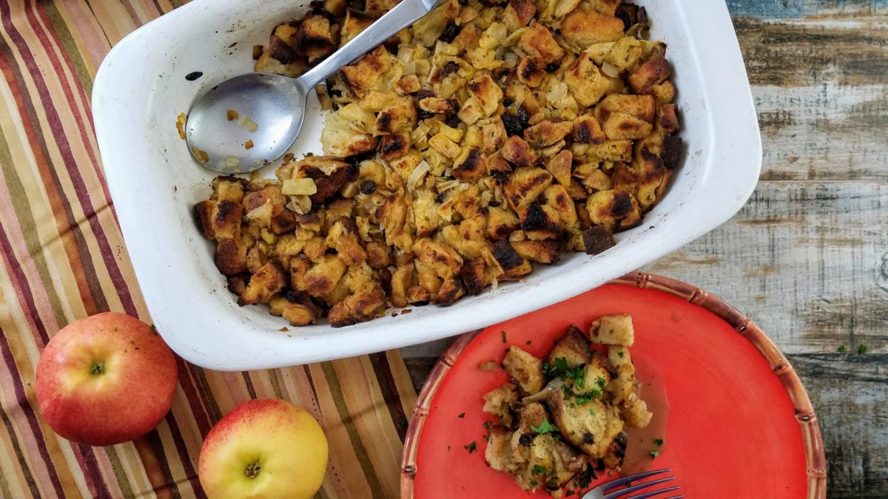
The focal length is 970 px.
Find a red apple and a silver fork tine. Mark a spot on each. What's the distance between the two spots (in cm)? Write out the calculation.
Red apple: at (106, 379), depth ≈ 55.6 cm
Silver fork tine: at (636, 487), depth ≈ 56.8 cm
Offset in the image plane ≈ 31.4 cm
Depth offset = 56.8 - 55.6 = 1.2 cm
Total distance = sqrt(offset in the image plane^2 + depth offset^2) = sqrt(31.4^2 + 1.2^2) = 31.4 cm
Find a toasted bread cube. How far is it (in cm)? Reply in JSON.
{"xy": [585, 423], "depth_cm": 54.6}
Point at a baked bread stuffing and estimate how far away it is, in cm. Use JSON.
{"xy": [565, 409], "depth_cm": 54.9}
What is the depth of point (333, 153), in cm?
54.0
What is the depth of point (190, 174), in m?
0.528
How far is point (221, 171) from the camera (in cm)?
53.8
